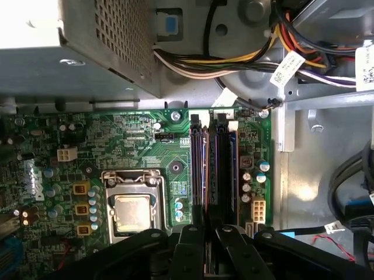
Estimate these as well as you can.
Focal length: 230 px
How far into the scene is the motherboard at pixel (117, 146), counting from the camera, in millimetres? 195
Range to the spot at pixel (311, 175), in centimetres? 21.2
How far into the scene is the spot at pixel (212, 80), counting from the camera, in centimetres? 19.5
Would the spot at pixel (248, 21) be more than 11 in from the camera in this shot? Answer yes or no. no
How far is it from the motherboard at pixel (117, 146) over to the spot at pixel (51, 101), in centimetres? 6.7
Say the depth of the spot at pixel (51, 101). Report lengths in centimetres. 19.1
